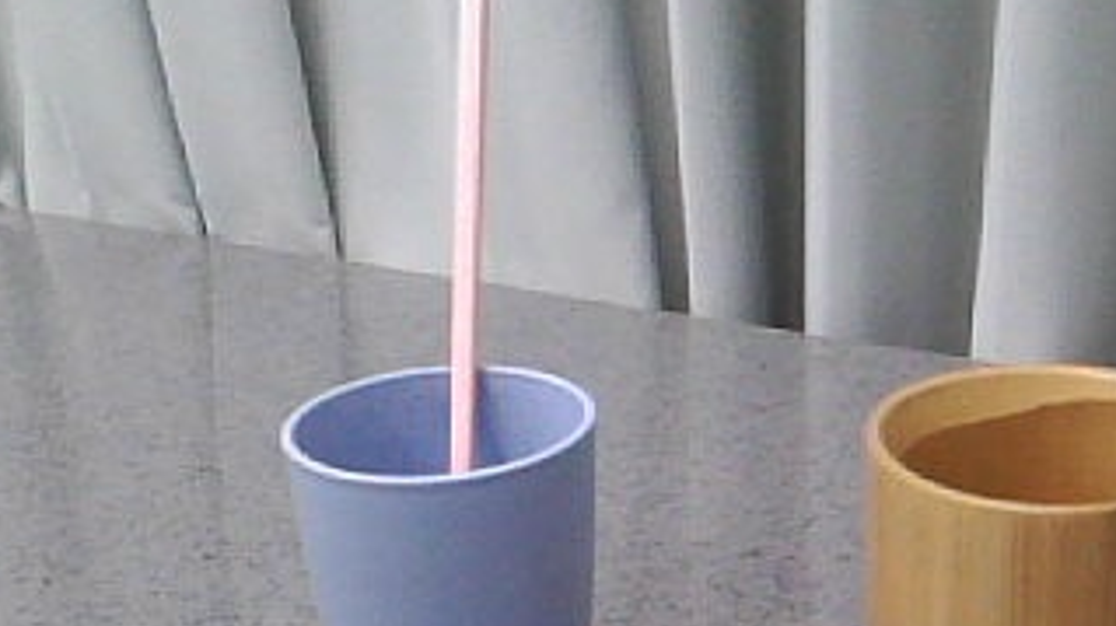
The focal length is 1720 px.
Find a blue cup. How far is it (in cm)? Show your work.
Location: (449, 575)
Endpoints: (316, 594), (589, 594)
Span in the image = 589 - 316 = 273 px
Real span ≈ 6.7 cm
Distance = focal length * real span / span in the image = 1720 * 6.7 / 273 = 42.2 cm
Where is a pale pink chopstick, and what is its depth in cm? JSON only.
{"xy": [470, 103], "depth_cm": 46.7}
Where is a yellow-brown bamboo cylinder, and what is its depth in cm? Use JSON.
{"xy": [1040, 599], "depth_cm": 33.2}
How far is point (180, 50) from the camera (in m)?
0.91
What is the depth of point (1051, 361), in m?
0.78
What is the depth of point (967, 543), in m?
0.33
